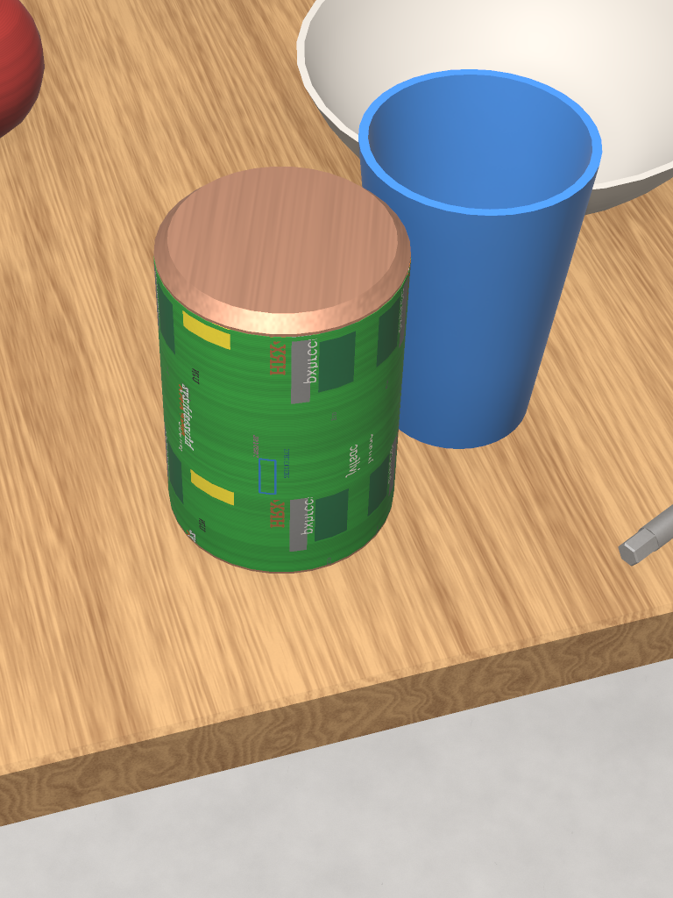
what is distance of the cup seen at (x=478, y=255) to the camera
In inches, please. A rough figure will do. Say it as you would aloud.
twenty-one inches
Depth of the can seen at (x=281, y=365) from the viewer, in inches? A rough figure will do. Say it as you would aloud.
nineteen inches
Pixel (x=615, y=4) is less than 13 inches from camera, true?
no
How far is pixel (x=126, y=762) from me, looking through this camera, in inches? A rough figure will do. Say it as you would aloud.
twenty-one inches
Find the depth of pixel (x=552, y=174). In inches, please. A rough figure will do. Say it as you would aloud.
twenty-two inches
